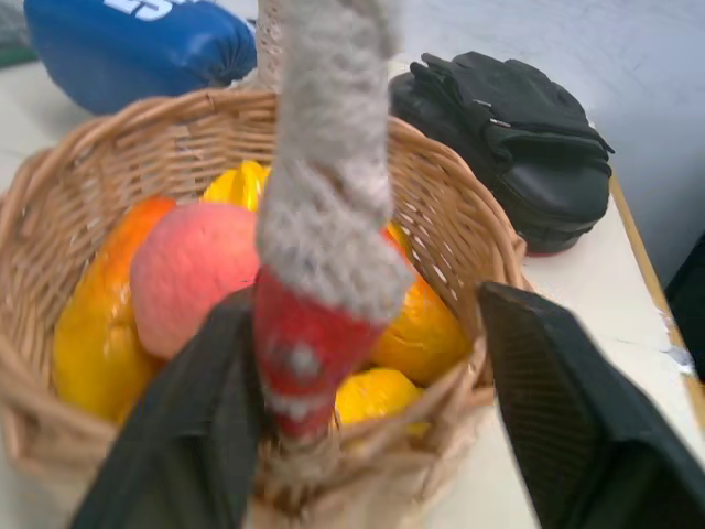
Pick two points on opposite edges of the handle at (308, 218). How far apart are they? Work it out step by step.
Actual size ≈ 1.8 cm
Endpoints: (259, 216), (386, 222)
Size in the image = √((386 − 259)² + (222 − 216)²) = 127 px
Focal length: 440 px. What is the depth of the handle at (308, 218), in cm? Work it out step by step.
Distance from the camera = focal length × actual size ÷ size in the image = 440 × 1.8 ÷ 127 = 6.2 cm
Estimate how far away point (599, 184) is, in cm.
35.6
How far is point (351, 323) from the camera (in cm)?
6.0
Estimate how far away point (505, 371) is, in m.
0.085
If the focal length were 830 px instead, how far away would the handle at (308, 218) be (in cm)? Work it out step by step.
Distance from the camera = focal length × actual size ÷ size in the image = 830 × 1.8 ÷ 127 = 11.8 cm
